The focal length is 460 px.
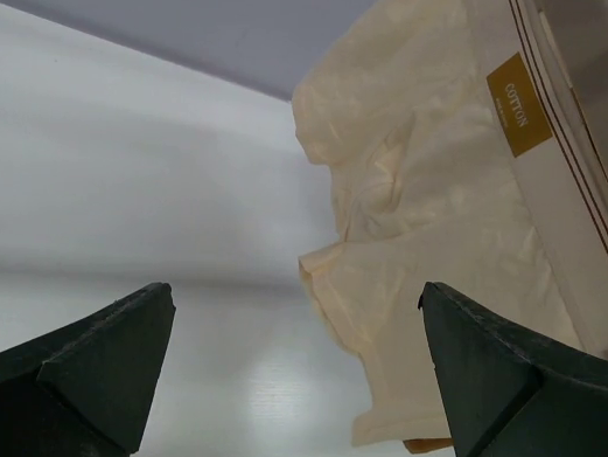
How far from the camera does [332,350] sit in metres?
0.522

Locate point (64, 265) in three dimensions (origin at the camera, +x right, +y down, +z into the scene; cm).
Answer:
(-21.2, 3.3, 40.7)

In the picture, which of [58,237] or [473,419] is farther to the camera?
[58,237]

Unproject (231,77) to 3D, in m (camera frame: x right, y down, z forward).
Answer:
(-0.093, -0.194, 0.596)

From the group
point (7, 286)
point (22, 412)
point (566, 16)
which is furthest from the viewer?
point (7, 286)

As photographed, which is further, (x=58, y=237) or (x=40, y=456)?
(x=58, y=237)

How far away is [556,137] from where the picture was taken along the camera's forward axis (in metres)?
0.239

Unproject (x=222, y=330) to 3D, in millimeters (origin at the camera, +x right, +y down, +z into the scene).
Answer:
(-82, 103, 461)

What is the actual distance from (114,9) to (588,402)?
55.9 cm

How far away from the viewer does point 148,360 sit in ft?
0.427

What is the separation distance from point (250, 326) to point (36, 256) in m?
0.209

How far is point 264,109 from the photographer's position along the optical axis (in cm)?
60.8

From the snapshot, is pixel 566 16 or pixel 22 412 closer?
pixel 22 412

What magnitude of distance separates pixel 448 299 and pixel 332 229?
46.9 centimetres

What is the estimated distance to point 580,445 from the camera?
0.061 metres

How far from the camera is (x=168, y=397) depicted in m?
0.410

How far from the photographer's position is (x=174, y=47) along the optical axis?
546 mm

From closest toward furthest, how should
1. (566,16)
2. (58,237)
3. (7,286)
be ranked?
1. (566,16)
2. (7,286)
3. (58,237)

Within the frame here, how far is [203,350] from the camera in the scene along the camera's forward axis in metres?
0.443

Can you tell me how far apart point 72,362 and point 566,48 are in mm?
257

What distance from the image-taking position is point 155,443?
39.1 centimetres

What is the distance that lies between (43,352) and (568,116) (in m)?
0.250

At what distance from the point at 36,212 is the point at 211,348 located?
0.665 feet
